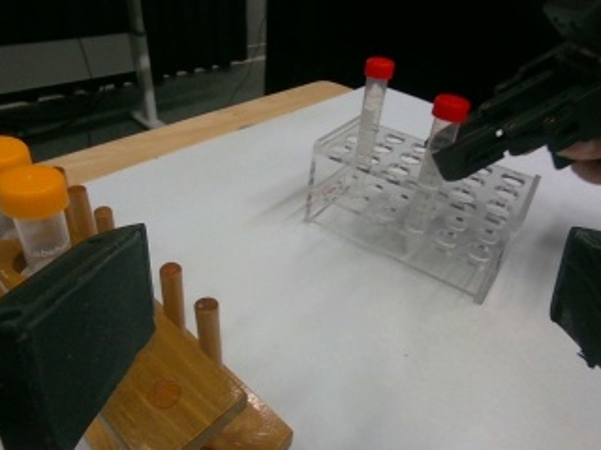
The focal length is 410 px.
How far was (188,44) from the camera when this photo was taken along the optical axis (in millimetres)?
2334

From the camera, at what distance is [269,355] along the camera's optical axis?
0.794 ft

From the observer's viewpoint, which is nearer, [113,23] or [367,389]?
[367,389]

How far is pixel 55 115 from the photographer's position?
186.3cm

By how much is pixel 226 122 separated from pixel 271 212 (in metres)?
0.237

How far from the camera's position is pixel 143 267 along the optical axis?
8.3 cm

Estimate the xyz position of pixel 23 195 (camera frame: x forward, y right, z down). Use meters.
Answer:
(0.140, -0.094, -0.010)

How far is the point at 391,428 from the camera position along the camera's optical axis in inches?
8.32

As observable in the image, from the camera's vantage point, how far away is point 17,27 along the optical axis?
66.35 inches

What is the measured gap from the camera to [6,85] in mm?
1432

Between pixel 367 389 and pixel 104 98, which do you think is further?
pixel 104 98

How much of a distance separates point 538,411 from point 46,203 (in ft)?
0.861

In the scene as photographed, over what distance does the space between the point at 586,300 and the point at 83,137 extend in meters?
1.942

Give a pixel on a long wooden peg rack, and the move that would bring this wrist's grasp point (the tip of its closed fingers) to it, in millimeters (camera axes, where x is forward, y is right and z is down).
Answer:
(188,394), offset (16, -48, 46)

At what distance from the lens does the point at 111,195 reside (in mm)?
356

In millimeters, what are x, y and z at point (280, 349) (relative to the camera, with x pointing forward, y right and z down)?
(246, -12, 75)

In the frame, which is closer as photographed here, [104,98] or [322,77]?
[322,77]

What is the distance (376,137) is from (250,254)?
0.138m
